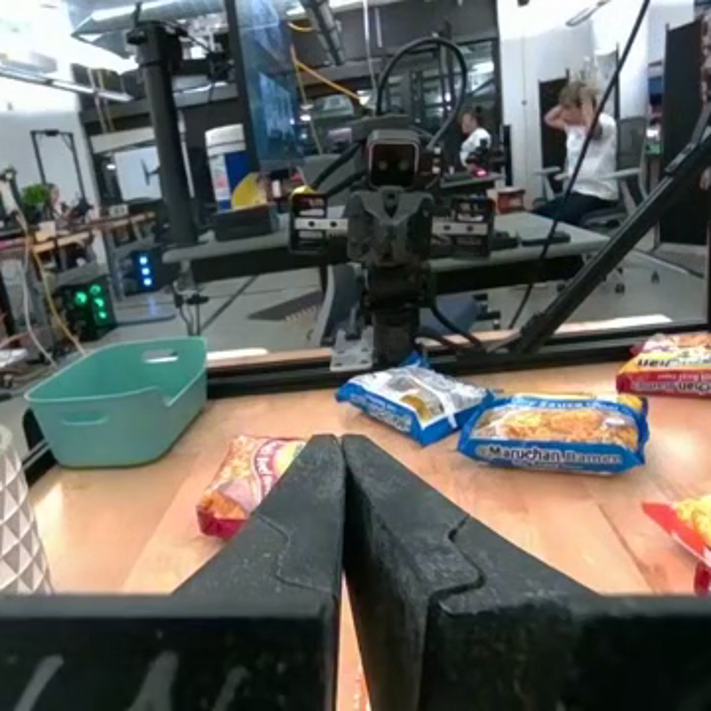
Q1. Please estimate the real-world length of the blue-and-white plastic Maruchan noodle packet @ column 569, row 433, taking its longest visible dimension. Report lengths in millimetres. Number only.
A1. 136

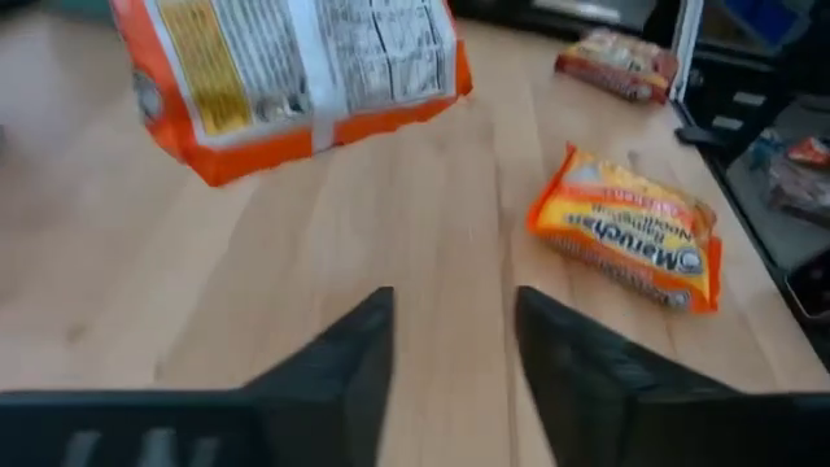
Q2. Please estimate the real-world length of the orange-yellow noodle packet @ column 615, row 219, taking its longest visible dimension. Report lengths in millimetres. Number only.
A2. 133

